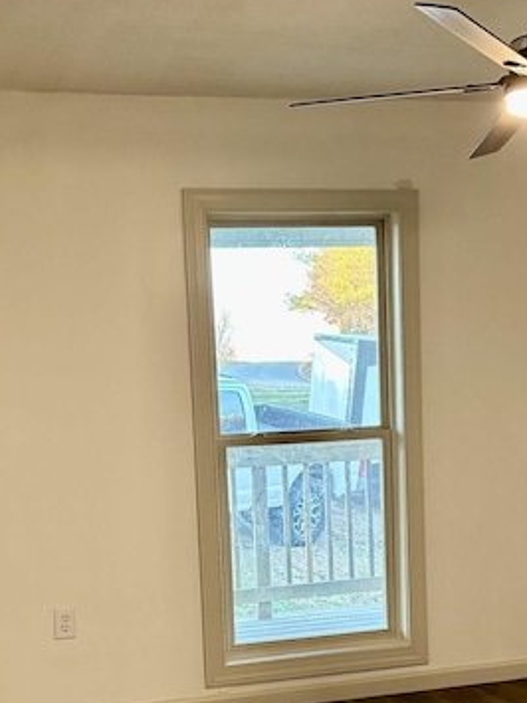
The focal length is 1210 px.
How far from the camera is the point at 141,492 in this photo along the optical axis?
477cm

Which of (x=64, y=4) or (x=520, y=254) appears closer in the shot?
(x=64, y=4)

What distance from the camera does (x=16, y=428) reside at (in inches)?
183

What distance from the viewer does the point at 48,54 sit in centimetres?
419

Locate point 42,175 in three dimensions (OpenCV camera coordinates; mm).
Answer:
(-824, -644, 4721)

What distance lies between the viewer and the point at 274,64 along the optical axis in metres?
4.43

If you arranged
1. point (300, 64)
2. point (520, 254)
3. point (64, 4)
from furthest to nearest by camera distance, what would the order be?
point (520, 254) → point (300, 64) → point (64, 4)

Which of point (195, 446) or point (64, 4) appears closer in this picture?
point (64, 4)

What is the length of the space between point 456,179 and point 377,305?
2.01 ft

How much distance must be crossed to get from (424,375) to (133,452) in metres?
1.27

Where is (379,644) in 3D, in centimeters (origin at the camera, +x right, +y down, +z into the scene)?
(49, 124, 503)

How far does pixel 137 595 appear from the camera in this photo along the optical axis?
15.6 ft

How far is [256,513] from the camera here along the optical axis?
500cm

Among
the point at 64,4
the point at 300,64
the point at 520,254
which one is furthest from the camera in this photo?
the point at 520,254

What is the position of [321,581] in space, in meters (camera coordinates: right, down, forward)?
(0.25, 0.98, 5.09)

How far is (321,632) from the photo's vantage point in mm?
5049

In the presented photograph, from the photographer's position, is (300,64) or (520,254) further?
(520,254)

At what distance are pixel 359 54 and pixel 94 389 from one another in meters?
1.57

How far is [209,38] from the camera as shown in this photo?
407 cm

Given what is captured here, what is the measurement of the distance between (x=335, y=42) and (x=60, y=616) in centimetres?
233

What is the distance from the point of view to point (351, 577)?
5114mm

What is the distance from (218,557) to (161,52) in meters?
1.90

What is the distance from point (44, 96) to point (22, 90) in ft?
0.28
